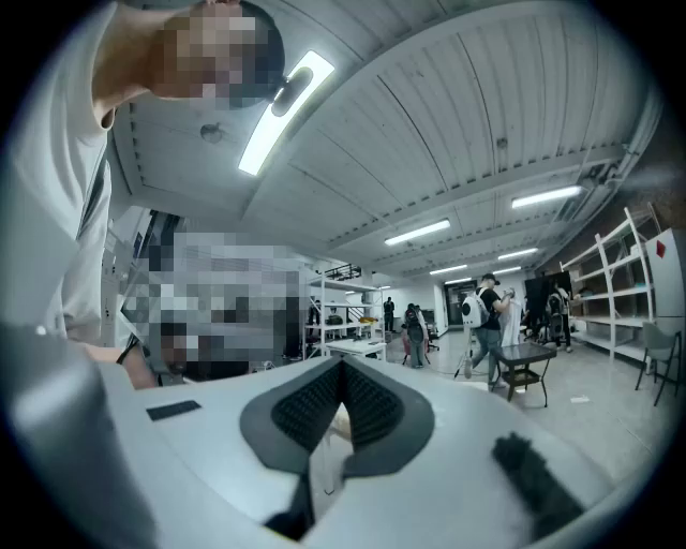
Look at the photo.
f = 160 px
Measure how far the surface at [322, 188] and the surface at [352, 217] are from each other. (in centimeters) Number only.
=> 86.1
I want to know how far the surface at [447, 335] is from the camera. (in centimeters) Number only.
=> 547.1
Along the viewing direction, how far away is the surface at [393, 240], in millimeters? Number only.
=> 2877
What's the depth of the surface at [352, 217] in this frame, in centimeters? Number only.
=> 276.3
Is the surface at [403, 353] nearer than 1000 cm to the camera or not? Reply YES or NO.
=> YES
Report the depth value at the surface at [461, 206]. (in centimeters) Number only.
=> 231.1
